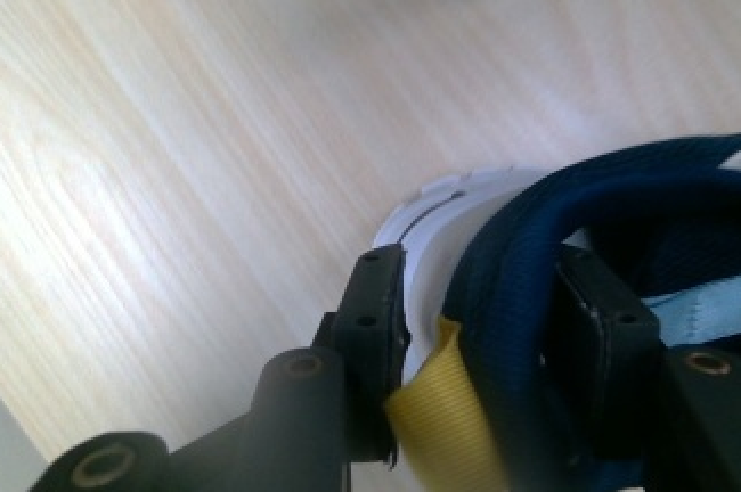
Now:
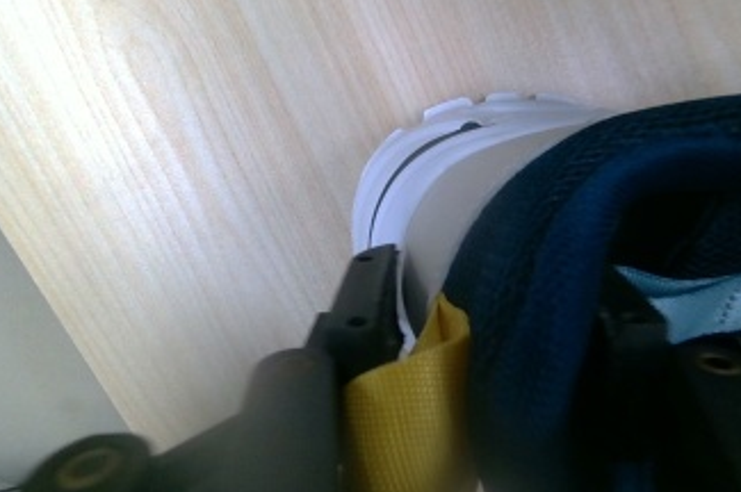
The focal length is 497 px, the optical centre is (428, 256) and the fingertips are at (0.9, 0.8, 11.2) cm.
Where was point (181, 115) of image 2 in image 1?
[109, 218]
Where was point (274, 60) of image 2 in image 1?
[180, 160]
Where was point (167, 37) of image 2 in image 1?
[92, 157]
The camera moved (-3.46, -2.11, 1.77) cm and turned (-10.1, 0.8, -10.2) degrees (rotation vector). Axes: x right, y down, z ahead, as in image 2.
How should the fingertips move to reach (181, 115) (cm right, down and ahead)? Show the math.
Match in image 1: (109, 218)
Lens distortion: small
Without the rotation = (109, 218) rotated by (10.1, -0.8, 10.2) degrees = (106, 67)
Shift in x = 106 - 181 = -75 px
Pixels from centre = 106 - 428 = -322 px
Depth = (focal length · move right - pixels from centre · move ahead) / shift = (497 · (-3.46) - (-322) · 1.77) / (-75) = (-1719.62 - (-569.94)) / (-75) = -1149.68 / (-75) = 15.3 cm
Right of the camera = (x - centre x) · depth / focal length = (181 - 428) · 15.3 / 497 = -7.6 cm
Down from the camera = (y - centre y) · depth / focal length = (115 - 256) · 15.3 / 497 = -4.3 cm
From the fingertips = (right, down, depth) - fingertips = (-7.6, -4.3, 15.3) - (0.9, 0.8, 11.2) = (-8.5, -5.1, 4.1) cm
Is that point where the fingertips would close? no
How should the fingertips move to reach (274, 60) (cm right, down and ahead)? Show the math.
Match in image 1: (180, 160)
Lens distortion: small
Without the rotation = (180, 160) rotated by (10.1, -0.8, 10.2) degrees = (186, 17)
Shift in x = 186 - 274 = -88 px
Pixels from centre = 186 - 428 = -242 px
Depth = (focal length · move right - pixels from centre · move ahead) / shift = (497 · (-3.46) - (-242) · 1.77) / (-88) = (-1719.62 - (-428.34)) / (-88) = -1291.28 / (-88) = 14.7 cm
Right of the camera = (x - centre x) · depth / focal length = (274 - 428) · 14.7 / 497 = -4.6 cm
Down from the camera = (y - centre y) · depth / focal length = (60 - 256) · 14.7 / 497 = -5.8 cm
From the fingertips = (right, down, depth) - fingertips = (-4.6, -5.8, 14.7) - (0.9, 0.8, 11.2) = (-5.5, -6.6, 3.5) cm
Is that point where the fingertips would close? no
